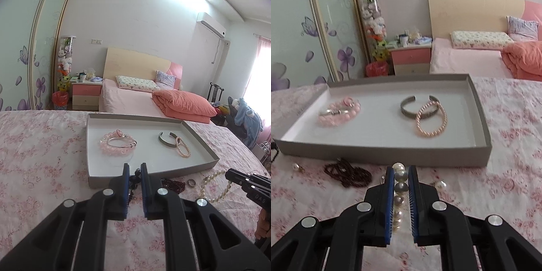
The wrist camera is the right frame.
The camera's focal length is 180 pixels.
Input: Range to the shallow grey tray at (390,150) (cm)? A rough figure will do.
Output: 20
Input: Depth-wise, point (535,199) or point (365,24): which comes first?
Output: point (535,199)
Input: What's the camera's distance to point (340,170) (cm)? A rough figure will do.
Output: 22
